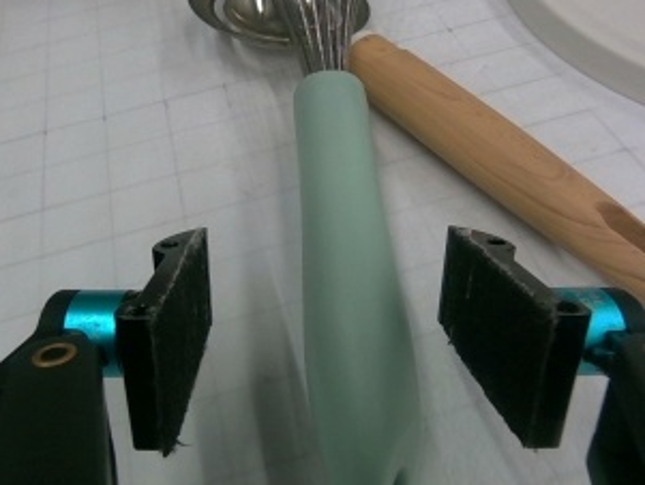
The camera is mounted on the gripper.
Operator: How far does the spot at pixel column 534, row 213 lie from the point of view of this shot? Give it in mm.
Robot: I'd estimate 132mm.
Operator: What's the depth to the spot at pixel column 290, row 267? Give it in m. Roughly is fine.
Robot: Its depth is about 0.14m.
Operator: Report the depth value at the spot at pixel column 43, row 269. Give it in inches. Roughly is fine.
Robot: 5in or so.
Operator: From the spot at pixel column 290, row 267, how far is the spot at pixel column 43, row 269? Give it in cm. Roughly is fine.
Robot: About 8cm.
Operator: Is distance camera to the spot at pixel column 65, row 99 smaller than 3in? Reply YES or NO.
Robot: NO
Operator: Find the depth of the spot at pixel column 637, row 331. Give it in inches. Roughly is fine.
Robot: Maybe 3in.
